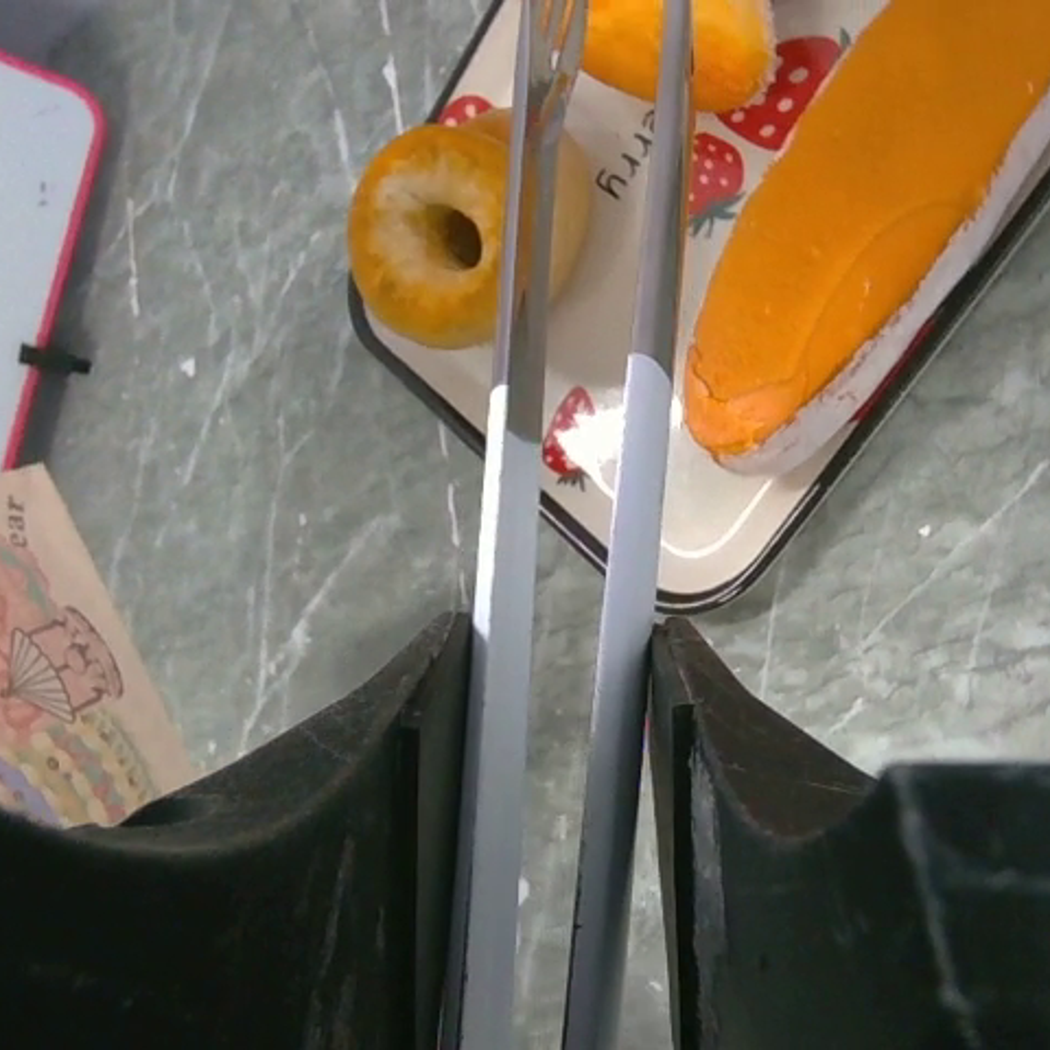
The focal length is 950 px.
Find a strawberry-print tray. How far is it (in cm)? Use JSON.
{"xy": [736, 515], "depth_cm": 37.6}
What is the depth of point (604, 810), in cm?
13.8
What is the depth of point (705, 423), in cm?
33.2
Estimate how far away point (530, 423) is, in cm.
15.9
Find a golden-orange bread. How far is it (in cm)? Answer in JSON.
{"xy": [871, 213], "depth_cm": 30.9}
